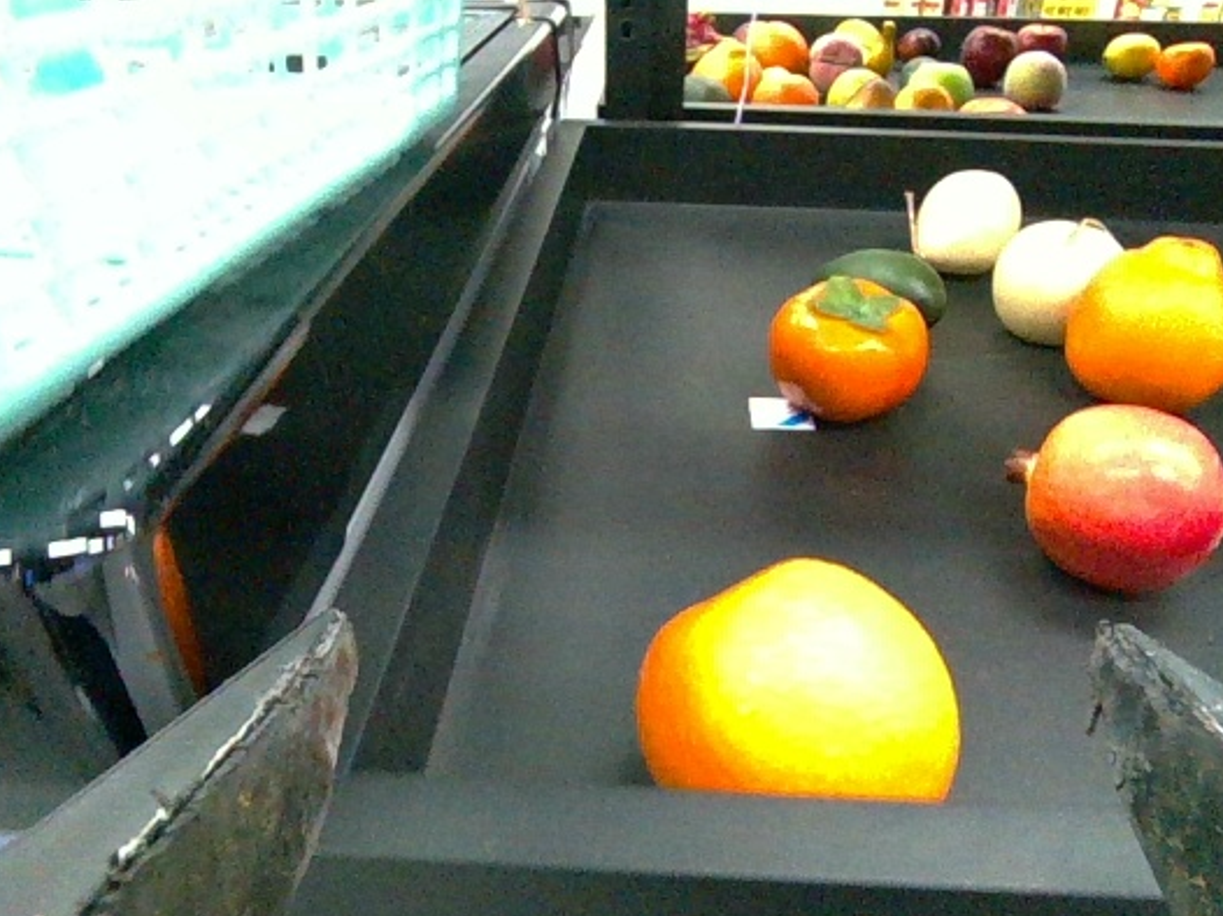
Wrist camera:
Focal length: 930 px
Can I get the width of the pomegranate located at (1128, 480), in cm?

8.1 cm.

